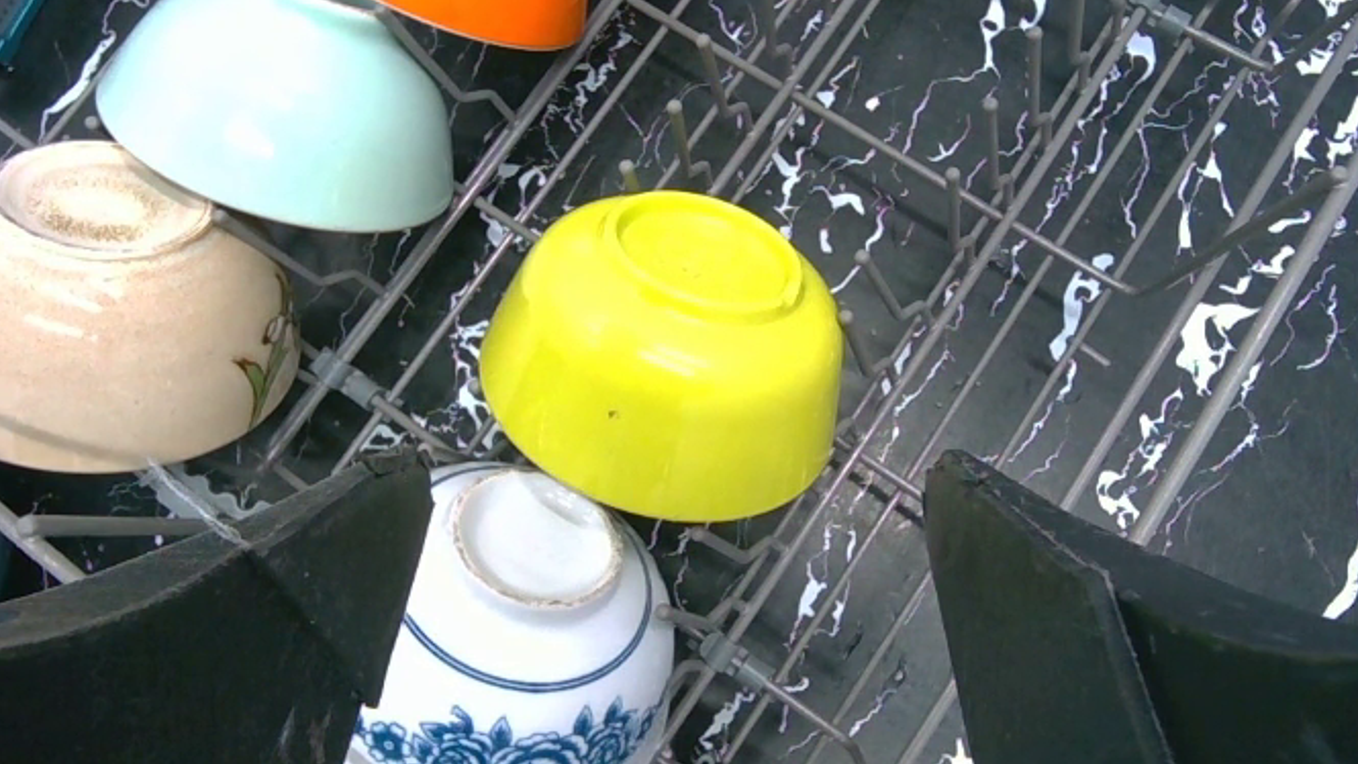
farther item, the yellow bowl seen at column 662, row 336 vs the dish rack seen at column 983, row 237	dish rack
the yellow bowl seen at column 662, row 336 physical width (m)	0.100
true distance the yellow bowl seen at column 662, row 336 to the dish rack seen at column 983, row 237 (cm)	20.9
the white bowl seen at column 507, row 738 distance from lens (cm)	21.5
